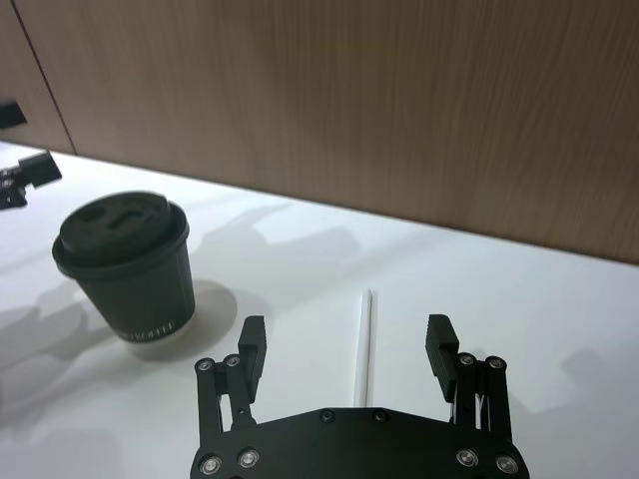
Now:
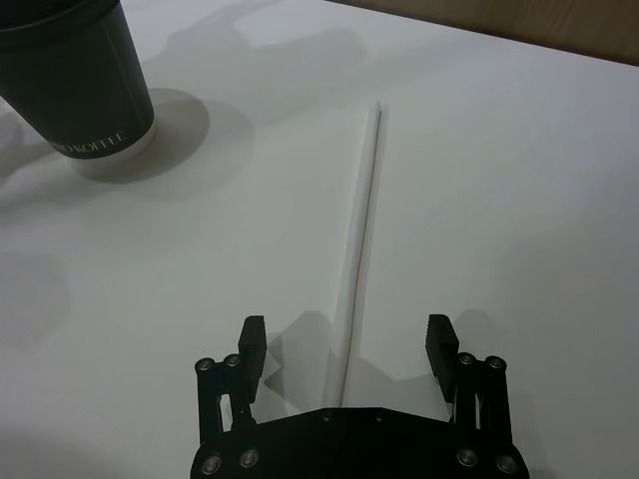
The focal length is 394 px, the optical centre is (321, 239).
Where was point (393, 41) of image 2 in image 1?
[379, 237]
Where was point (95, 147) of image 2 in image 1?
[151, 334]
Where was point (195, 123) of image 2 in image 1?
[226, 309]
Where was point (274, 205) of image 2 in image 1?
[290, 380]
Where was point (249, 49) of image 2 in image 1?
[267, 246]
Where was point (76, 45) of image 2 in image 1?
[157, 270]
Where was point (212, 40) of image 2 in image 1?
[238, 239]
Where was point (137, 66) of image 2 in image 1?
[190, 274]
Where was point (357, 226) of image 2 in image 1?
[359, 397]
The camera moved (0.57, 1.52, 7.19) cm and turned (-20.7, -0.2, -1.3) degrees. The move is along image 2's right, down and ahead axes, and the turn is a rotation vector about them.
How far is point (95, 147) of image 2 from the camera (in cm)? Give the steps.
Match in image 1: (151, 334)
Lens distortion: small
Without the rotation = (151, 334) rotated by (20.7, 0.2, 1.3) degrees = (155, 186)
Parallax in x = 155 - 95 = 60 px
Pixels from centre = 155 - 321 = -166 px
Depth = (focal length × move right - pixels from centre × move ahead) / parallax = (394 × 0.57 - (-166) × 7.19) / 60 = (224.58 - (-1193.54)) / 60 = 1418.12 / 60 = 23.6 cm
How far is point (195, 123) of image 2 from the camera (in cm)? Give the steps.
Match in image 1: (226, 309)
Lens distortion: small
Without the rotation = (226, 309) rotated by (20.7, 0.2, 1.3) degrees = (227, 163)
Parallax in y = 163 - 123 = 40 px
Pixels from centre = 163 - 239 = -76 px
Depth = (focal length × move down - pixels from centre × move ahead) / parallax = (394 × 1.52 - (-76) × 7.19) / 40 = (598.88 - (-546.44)) / 40 = 1145.32 / 40 = 28.6 cm
